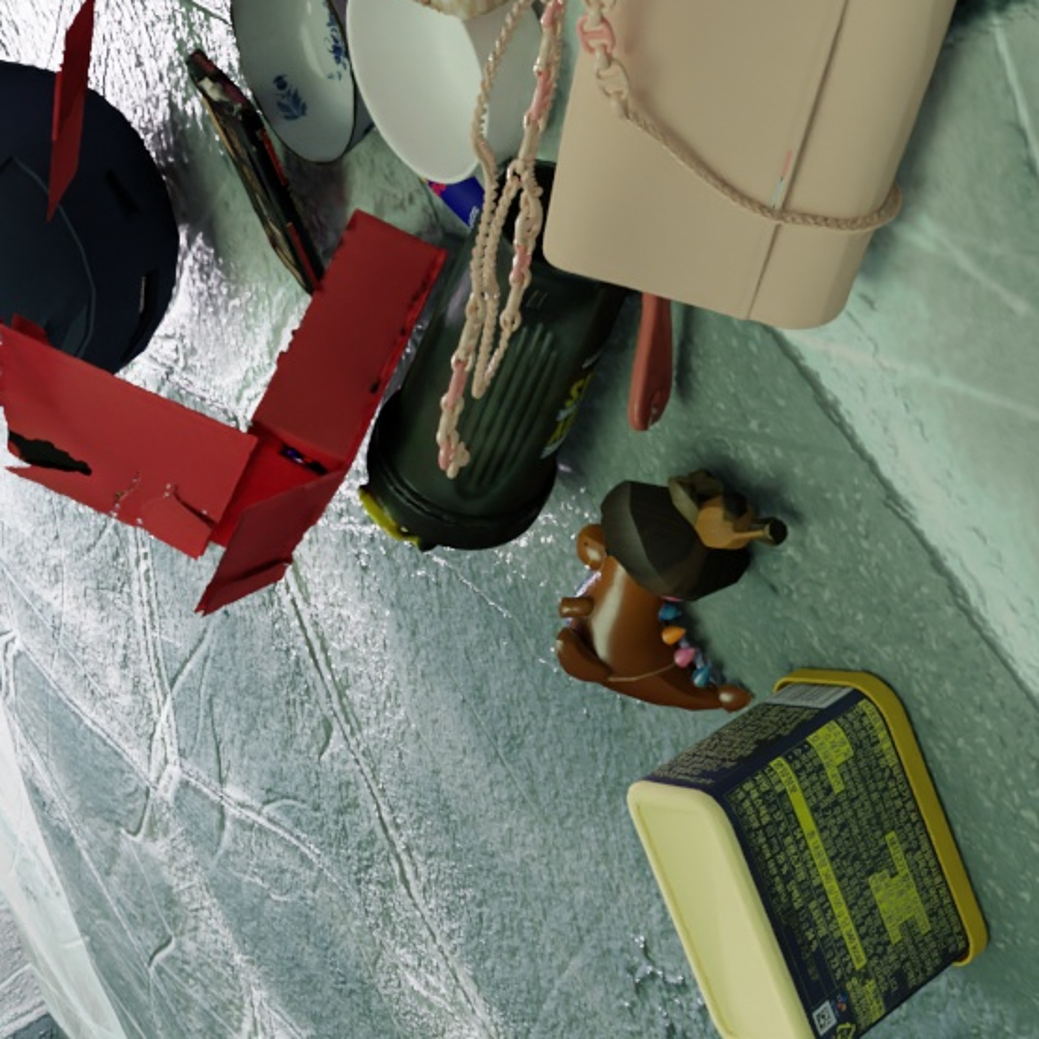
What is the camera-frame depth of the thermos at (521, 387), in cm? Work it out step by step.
Edge pixels: (539, 248), (402, 539)
Real size across the line of sight ≈ 15.1 cm
Size in the image = √((539 − 402)² + (539 − 248)²) = 322 px
Focal length ≈ 1720 px
Depth = focal length × real size ÷ size in the image = 1720 × 15.1 ÷ 322 = 80.7 cm
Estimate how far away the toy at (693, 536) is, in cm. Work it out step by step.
Edge pixels: (602, 537), (787, 536)
Real size across the line of sight ≈ 8.1 cm
Size in the image = √((787 − 602)² + (537 − 536)²) = 185 px
Depth = focal length × real size ÷ size in the image = 1720 × 8.1 ÷ 185 = 75.3 cm
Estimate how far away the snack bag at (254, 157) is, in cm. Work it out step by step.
Edge pixels: (196, 49), (316, 290)
Real size across the line of sight ≈ 15.1 cm
Size in the image = √((316 − 196)² + (290 − 49)²) = 269 px
Depth = focal length × real size ÷ size in the image = 1720 × 15.1 ÷ 269 = 96.6 cm
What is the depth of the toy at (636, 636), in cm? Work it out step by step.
Edge pixels: (577, 534), (735, 711)
Real size across the line of sight ≈ 11.3 cm
Size in the image = √((735 − 577)² + (711 − 534)²) = 237 px
Depth = focal length × real size ÷ size in the image = 1720 × 11.3 ÷ 237 = 82.0 cm
